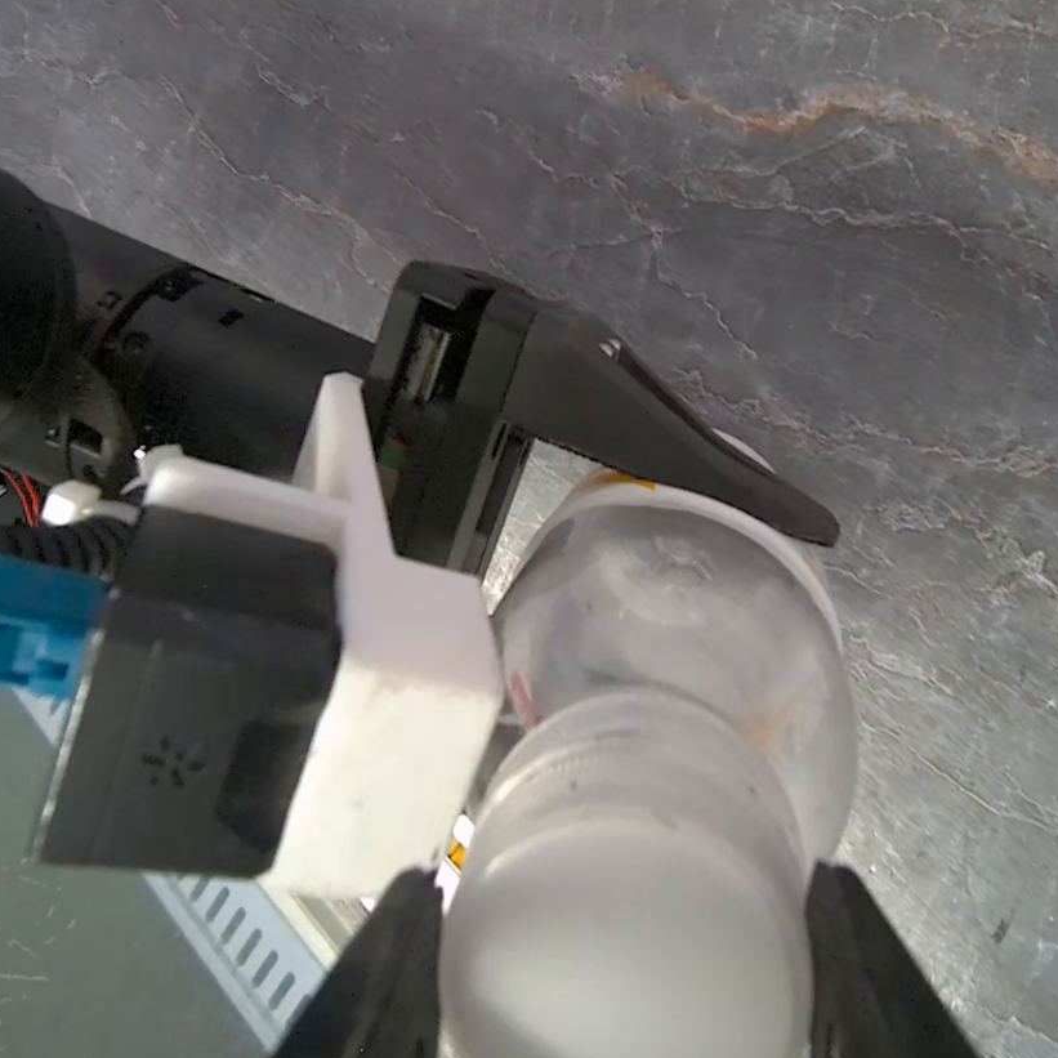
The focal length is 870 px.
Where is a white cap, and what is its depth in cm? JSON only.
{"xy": [623, 951], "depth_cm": 8.7}
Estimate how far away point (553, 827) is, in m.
0.087
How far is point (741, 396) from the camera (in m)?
0.310
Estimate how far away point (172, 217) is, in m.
0.399
